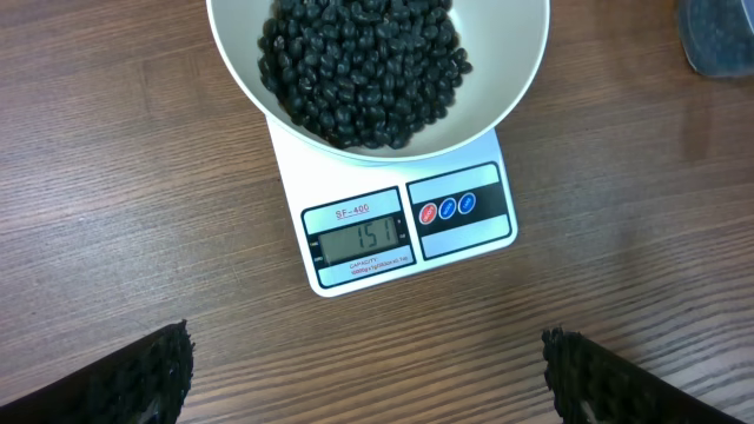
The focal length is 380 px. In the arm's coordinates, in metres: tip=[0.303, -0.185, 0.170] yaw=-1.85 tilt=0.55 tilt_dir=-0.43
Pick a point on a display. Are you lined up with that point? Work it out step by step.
Display: pixel (362, 239)
Where the gripper would land: (353, 284)
Gap right in the picture ~ 0.006 m
Gap up in the picture ~ 0.031 m
Picture right, in the arm's axes = (cos(yaw), sin(yaw)) = (cos(-1.85), sin(-1.85)) = (-0.276, -0.961)
Picture up, in the arm's axes = (-sin(yaw), cos(yaw)) = (0.961, -0.276)
Move = gap right * picture right + gap up * picture up = 0.006 * (-0.276, -0.961) + 0.031 * (0.961, -0.276) = (0.028, -0.014) m
Goal = tip + move = (0.303, -0.185) + (0.028, -0.014) = (0.331, -0.199) m
Length of the move = sqrt(0.028**2 + (-0.014)**2) = 0.031 m
Lined up (within 0.02 m)? 0.031 >= 0.02, so no
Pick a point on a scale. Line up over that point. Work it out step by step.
Scale: pixel (394, 219)
Where the gripper would land: (353, 284)
Gap right in the picture ~ 0.027 m
Gap up in the picture ~ 0.045 m
Picture right, in the arm's axes = (cos(yaw), sin(yaw)) = (cos(-1.85), sin(-1.85)) = (-0.276, -0.961)
Picture up, in the arm's axes = (-sin(yaw), cos(yaw)) = (0.961, -0.276)
Move = gap right * picture right + gap up * picture up = 0.027 * (-0.276, -0.961) + 0.045 * (0.961, -0.276) = (0.036, -0.038) m
Goal = tip + move = (0.303, -0.185) + (0.036, -0.038) = (0.339, -0.223) m
Length of the move = sqrt(0.036**2 + (-0.038)**2) = 0.052 m
Lined up to begin with (within 0.02 m)? 0.052 >= 0.02, so no
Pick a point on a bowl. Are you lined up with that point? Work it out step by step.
Bowl: pixel (501, 25)
Where the gripper would land: (353, 284)
Gap right in the picture ~ 0.083 m
Gap up in the picture ~ 0.157 m
Picture right, in the arm's axes = (cos(yaw), sin(yaw)) = (cos(-1.85), sin(-1.85)) = (-0.276, -0.961)
Picture up, in the arm's axes = (-sin(yaw), cos(yaw)) = (0.961, -0.276)
Move = gap right * picture right + gap up * picture up = 0.083 * (-0.276, -0.961) + 0.157 * (0.961, -0.276) = (0.128, -0.123) m
Goal = tip + move = (0.303, -0.185) + (0.128, -0.123) = (0.431, -0.308) m
Length of the move = sqrt(0.128**2 + (-0.123)**2) = 0.178 m
Lined up (within 0.02 m)? 0.178 >= 0.02, so no
